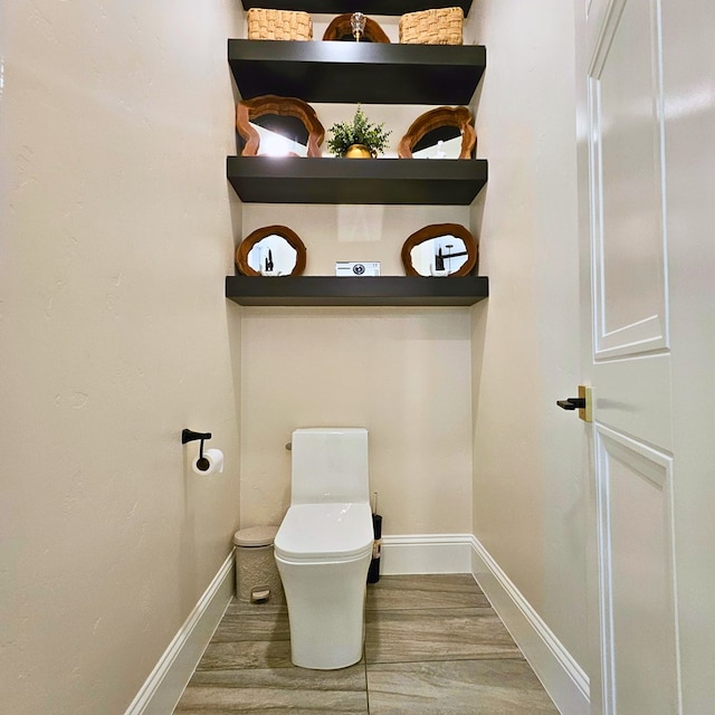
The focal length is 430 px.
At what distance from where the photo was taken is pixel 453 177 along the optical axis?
1989 mm

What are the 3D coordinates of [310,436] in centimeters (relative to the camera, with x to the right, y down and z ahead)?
(-23, 38, 210)

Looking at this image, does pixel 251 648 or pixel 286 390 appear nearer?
pixel 251 648

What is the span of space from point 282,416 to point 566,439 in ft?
4.60

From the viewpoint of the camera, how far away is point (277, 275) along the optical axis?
2.19 meters

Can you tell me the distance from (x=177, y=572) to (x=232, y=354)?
38.5 inches

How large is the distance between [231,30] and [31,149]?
1.65 m

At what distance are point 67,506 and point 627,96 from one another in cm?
132

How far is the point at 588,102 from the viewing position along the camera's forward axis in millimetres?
952

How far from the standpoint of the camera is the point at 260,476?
7.32ft

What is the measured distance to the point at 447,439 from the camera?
2283 mm

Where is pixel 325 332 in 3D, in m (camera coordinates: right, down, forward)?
(-0.17, -0.13, 2.27)

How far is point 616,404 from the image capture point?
0.84 metres

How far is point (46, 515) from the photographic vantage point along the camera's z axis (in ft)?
2.66

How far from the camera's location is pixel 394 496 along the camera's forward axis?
7.43 feet

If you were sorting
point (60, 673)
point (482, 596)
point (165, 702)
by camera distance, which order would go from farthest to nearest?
point (482, 596), point (165, 702), point (60, 673)

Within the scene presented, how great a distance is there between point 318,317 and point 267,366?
372mm

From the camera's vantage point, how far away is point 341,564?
1.47 metres

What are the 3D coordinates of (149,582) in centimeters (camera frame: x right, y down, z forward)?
(-58, 62, 120)

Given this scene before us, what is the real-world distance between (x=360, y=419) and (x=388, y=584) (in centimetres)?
81

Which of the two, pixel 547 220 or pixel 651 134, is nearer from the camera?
pixel 651 134

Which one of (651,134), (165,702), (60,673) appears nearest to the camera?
(651,134)

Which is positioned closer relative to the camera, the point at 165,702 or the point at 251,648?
the point at 165,702
